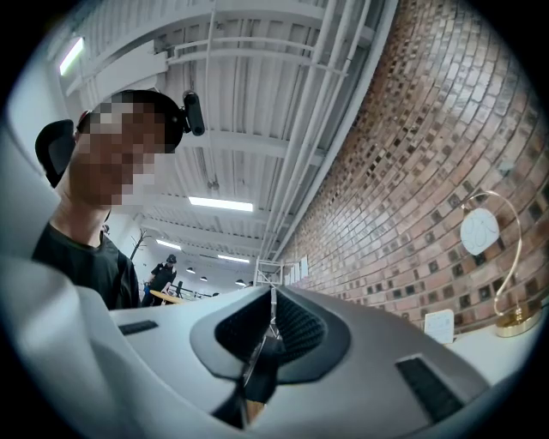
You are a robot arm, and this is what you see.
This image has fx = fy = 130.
how far away is point [206, 268] from the camera in this shot Answer: 4.45 m.
how far away is point [299, 232] from the camera in this shot Answer: 2.25 m.
how far away is point [180, 174] from the camera in this shot Answer: 2.36 m.
how far away is point [174, 243] from the camera in this shot Answer: 4.44 m.
how far away is point [261, 183] from the camera in this shot Answer: 2.48 m.
